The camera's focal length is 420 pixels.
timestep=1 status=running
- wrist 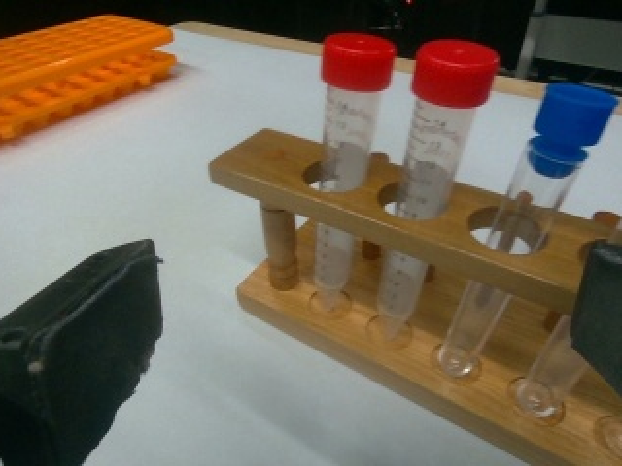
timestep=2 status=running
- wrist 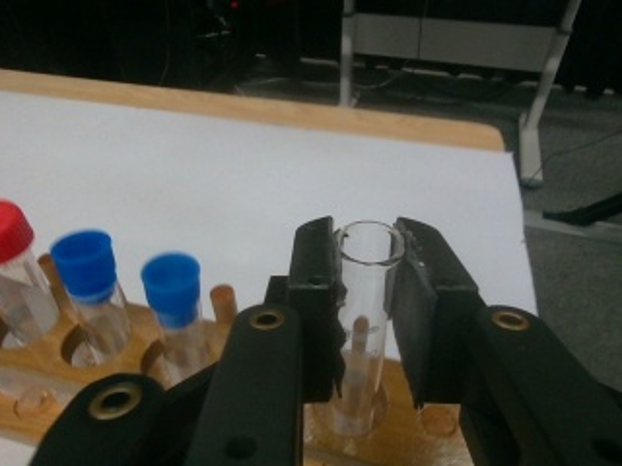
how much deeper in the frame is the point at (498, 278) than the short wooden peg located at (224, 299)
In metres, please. 0.103 metres
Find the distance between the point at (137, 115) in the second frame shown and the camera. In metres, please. 0.462 metres
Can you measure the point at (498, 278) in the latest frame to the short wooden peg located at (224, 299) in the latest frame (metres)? 0.191 metres
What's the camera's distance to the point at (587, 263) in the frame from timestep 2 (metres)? 1.101 metres
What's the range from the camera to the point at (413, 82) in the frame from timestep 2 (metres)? 1.994 metres
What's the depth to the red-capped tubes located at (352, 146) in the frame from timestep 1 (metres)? 0.130 metres
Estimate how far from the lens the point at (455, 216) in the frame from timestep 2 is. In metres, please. 0.326 metres
